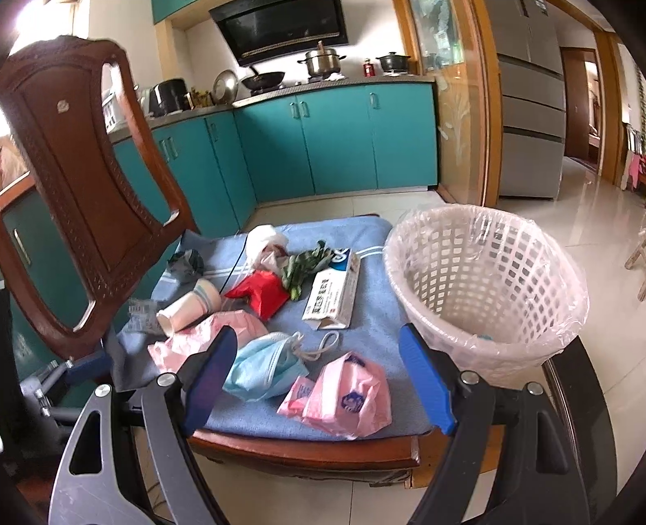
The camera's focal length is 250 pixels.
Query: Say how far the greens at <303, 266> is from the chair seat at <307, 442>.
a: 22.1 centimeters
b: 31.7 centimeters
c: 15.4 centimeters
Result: a
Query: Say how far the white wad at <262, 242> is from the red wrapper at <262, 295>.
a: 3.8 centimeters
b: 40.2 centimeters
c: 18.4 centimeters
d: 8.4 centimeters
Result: d
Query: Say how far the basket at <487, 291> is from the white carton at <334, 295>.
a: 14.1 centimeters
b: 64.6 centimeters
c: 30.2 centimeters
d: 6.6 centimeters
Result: c
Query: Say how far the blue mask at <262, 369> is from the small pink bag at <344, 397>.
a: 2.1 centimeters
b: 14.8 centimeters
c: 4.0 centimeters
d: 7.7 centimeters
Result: d
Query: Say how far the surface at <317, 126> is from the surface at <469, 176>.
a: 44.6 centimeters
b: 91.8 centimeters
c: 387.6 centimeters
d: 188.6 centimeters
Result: b
